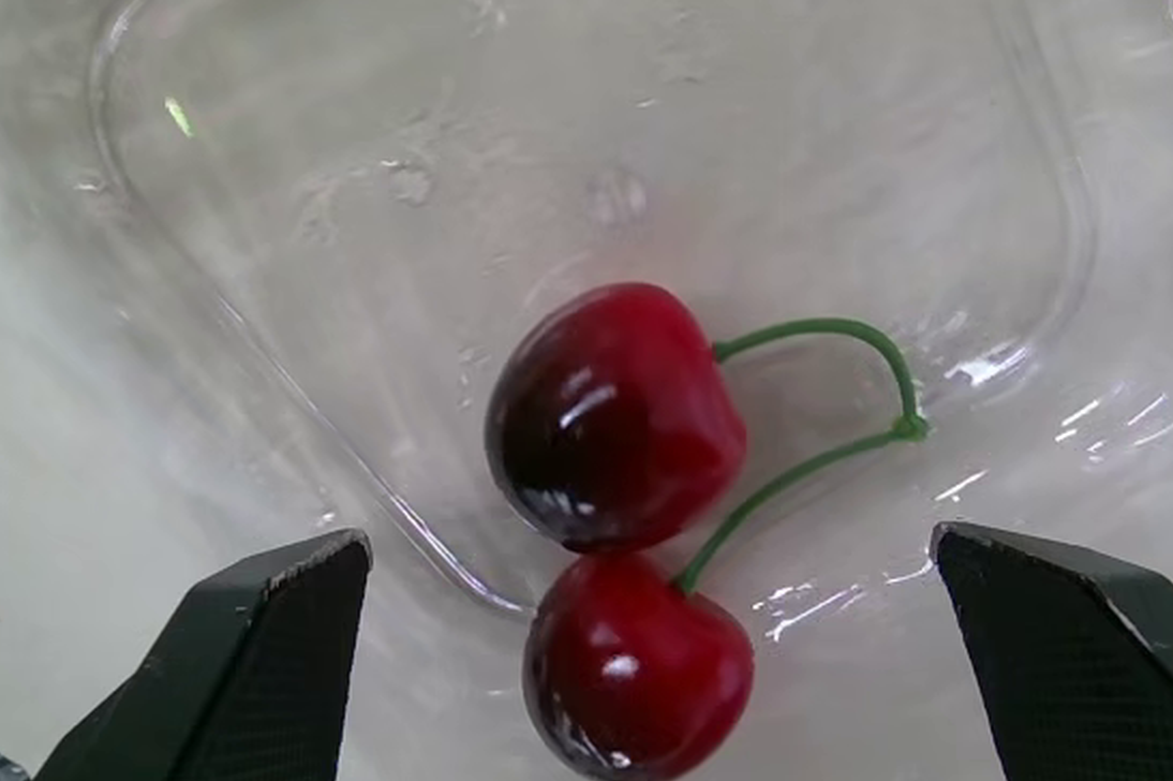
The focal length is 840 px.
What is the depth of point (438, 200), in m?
0.107
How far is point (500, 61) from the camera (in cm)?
10.1
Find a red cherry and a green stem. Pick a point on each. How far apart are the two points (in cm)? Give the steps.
Red cherry: at (614, 432), depth ≈ 9.5 cm
Green stem: at (910, 430), depth ≈ 12.1 cm
Offset across the image ≈ 4.4 cm
Depth offset = 12.1 - 9.5 = 2.6 cm
Total distance = √(offset across the image² + depth offset²) = √(4.4² + 2.6²) = 5.1 cm
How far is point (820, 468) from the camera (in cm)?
12.3
